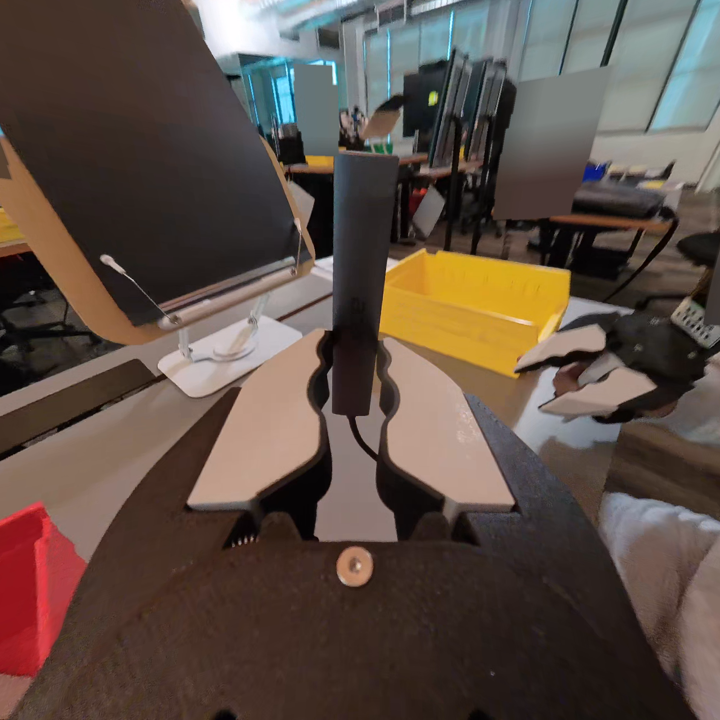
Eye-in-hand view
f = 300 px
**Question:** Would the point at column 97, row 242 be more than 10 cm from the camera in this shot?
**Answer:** Yes.

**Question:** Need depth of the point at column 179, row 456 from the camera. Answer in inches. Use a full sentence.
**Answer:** Relative to the camera, the point at column 179, row 456 sits at a depth of 3 in.

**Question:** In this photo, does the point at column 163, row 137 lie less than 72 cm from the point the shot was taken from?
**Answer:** Yes.

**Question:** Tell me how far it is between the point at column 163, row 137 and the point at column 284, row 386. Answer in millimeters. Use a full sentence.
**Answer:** Measured point to point, the point at column 163, row 137 and the point at column 284, row 386 are 472 mm apart.

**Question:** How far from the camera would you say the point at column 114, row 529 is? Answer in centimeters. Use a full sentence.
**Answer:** Looking through the camera, the point at column 114, row 529 is about 6 cm away.

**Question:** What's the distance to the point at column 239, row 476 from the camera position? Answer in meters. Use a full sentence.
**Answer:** The camera sees the point at column 239, row 476 at a depth of 0.07 m.

